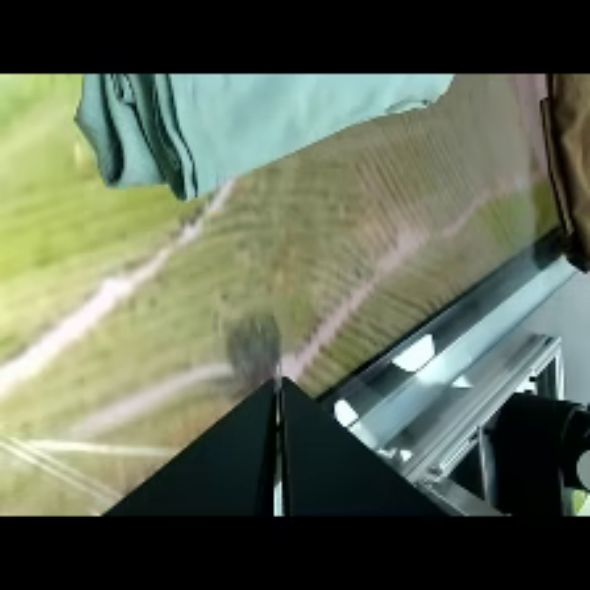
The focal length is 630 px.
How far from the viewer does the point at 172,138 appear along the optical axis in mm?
347

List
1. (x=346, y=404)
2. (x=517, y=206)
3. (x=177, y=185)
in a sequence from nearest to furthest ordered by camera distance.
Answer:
(x=177, y=185) → (x=346, y=404) → (x=517, y=206)

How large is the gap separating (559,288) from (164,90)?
0.689 m

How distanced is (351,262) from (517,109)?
33.7 centimetres

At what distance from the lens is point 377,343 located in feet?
1.866

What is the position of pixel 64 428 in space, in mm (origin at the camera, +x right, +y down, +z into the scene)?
(-115, 67, 346)

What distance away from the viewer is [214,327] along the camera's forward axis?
42.0 centimetres

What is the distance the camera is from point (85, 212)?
342 millimetres

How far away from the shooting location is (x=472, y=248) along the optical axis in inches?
26.79

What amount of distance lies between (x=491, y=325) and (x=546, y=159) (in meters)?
0.236

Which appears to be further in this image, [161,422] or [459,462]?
[459,462]

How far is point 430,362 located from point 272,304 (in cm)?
23.1

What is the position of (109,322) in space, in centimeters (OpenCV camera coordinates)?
(-9.4, 1.0, 36.0)

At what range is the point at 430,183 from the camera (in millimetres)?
599

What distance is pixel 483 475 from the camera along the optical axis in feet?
2.281

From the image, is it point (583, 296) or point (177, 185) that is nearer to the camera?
point (177, 185)

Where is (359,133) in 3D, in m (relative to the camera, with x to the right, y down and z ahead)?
(0.068, -0.139, 0.511)

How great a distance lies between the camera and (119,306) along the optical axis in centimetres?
36.4

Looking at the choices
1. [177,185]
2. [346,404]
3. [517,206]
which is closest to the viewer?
[177,185]

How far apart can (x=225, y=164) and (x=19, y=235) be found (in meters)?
0.125

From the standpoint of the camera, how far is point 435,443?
63.5 centimetres

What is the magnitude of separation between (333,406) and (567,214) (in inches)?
19.36

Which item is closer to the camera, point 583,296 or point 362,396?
point 362,396
